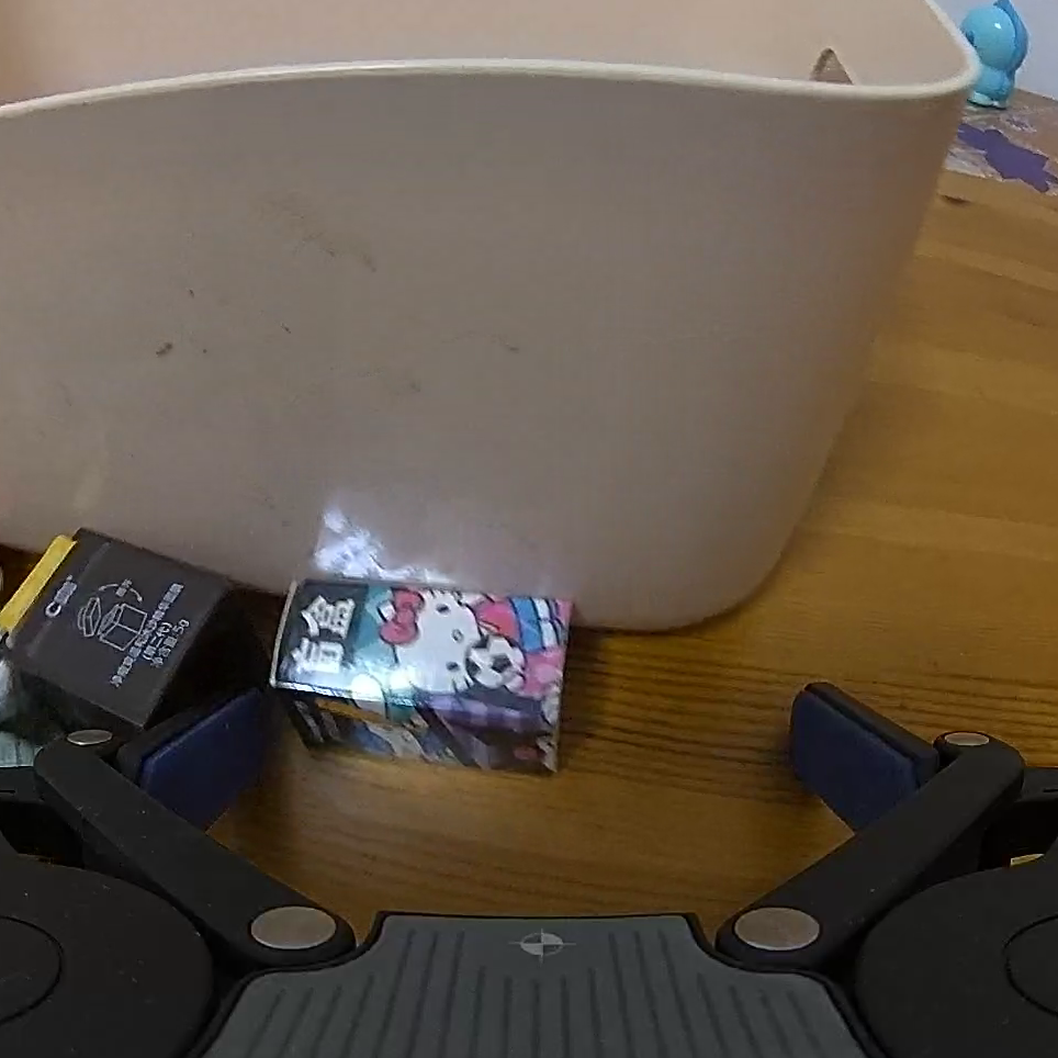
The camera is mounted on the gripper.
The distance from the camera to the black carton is 12.9 cm.
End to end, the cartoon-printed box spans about 5.1 cm.
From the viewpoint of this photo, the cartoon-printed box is 13.5 cm away.
